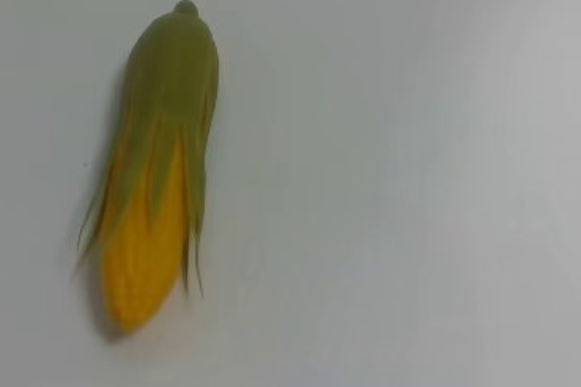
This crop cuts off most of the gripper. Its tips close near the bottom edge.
1. What forward distance along the gripper's axis separates the fingertips from the corn?
[A] 114.6 centimetres
[B] 47.4 centimetres
[C] 30.4 centimetres
[D] 73.7 centimetres
C
2. left or right for the corn
[A] left
[B] right
A
